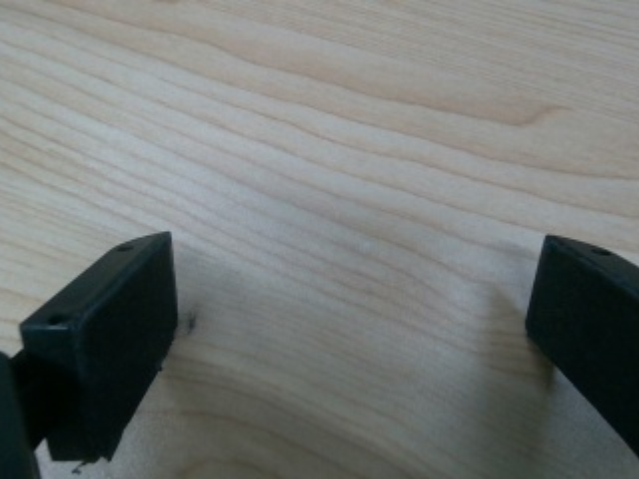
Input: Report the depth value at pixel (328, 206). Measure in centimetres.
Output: I'd say 11.6 cm.
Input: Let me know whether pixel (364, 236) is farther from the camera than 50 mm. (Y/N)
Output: Y
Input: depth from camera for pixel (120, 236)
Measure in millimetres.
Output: It's about 111 mm away.
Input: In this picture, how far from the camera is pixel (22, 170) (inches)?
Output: Somewhere near 4.7 in.
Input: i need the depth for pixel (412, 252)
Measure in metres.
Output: 0.110 m from the camera.
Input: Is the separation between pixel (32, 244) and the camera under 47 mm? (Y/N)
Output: N
